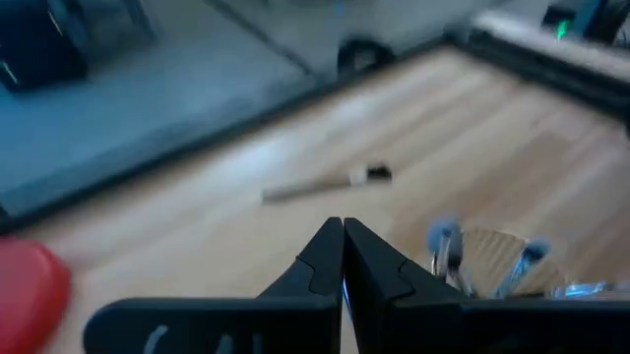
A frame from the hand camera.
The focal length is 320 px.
The spot at (102, 237) appears at a camera distance of 0.33 m.
Of the spot at (194, 43) and the spot at (403, 151), the one nearer the lens is the spot at (403, 151).
The picture puts the spot at (284, 61) at a depth of 2.11 m.
Along the camera's viewing axis, the spot at (562, 38) is 0.56 m out.
The range from the camera to the spot at (514, 84) is 0.48 m.
Seen from the camera, the spot at (165, 39) lies at a depth of 2.41 m.
The direct distance between the spot at (165, 39) and the spot at (514, 84) works out to 2.58 m.
